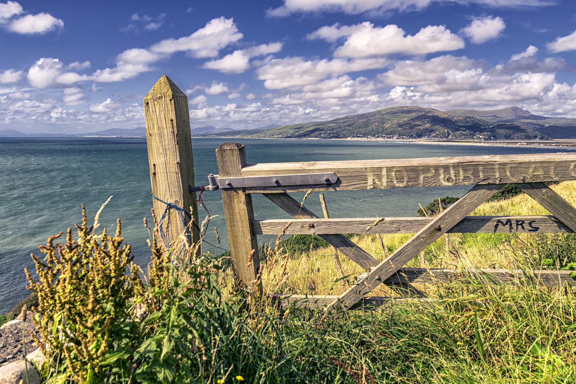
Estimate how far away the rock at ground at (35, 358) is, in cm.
210.7
